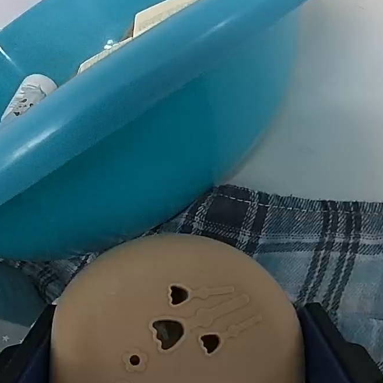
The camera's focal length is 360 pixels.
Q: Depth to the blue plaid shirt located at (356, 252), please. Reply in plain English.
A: That's 12.3 cm.
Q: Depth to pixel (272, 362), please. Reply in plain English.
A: That's 9.2 cm.
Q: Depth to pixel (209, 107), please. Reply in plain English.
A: That's 12.0 cm.
